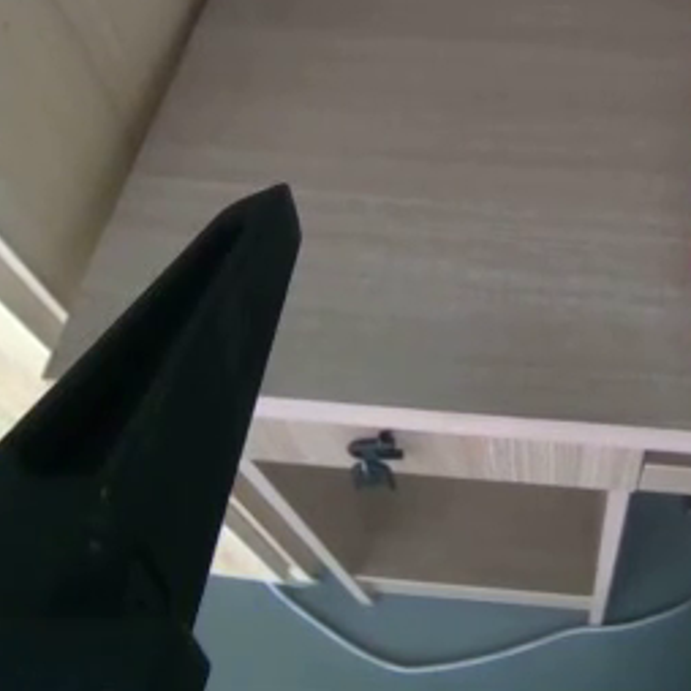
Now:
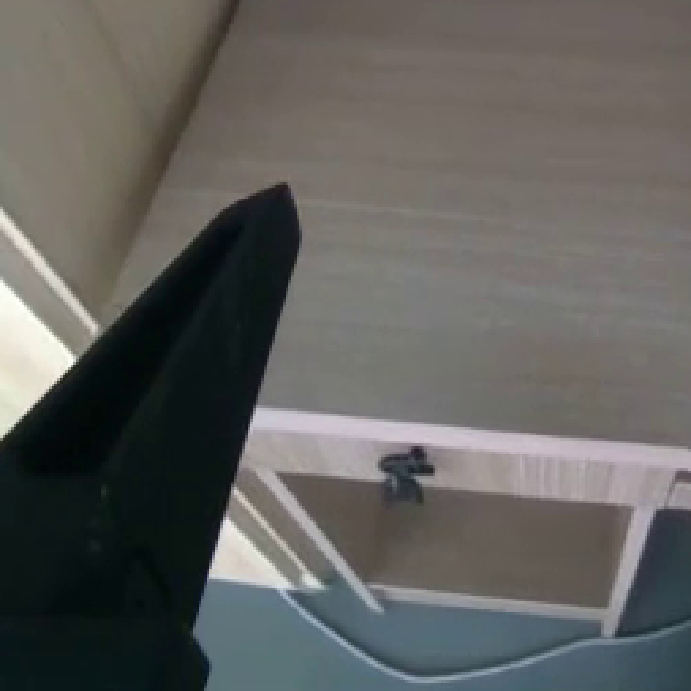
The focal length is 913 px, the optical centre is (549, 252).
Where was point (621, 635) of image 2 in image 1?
[608, 623]
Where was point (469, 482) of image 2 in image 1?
[440, 467]
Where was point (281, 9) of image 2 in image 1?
[249, 1]
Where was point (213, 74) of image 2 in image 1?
[182, 67]
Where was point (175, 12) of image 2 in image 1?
[142, 5]
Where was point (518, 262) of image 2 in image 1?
[485, 247]
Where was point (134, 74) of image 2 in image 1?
[101, 67]
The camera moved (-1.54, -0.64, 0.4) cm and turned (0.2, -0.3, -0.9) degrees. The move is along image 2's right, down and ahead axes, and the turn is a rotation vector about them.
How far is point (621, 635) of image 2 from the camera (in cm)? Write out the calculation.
Same point in image 1: (608, 623)
Lens distortion: small
Without the rotation = (608, 623) rotated by (-0.2, 0.3, 0.9) degrees = (607, 628)
Disparity in x = 607 − 621 = -14 px
Pixels from centre = 607 − 549 = 58 px
Depth = (focal length × move right − pixels from centre × move ahead) / disparity = (913 × (-1.54) − 58 × 0.4) / (-14) = (-1406.02 − 23.2) / (-14) = -1429.22 / (-14) = 102.1 cm
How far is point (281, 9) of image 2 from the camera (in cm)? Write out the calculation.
Same point in image 1: (249, 1)
Lens distortion: small
Without the rotation = (249, 1) rotated by (-0.2, 0.3, 0.9) degrees = (259, 0)
Disparity in x = 259 − 281 = -22 px
Pixels from centre = 259 − 549 = -290 px
Depth = (focal length × move right − pixels from centre × move ahead) / disparity = (913 × (-1.54) − (-290) × 0.4) / (-22) = (-1406.02 − (-116)) / (-22) = -1290.02 / (-22) = 58.6 cm
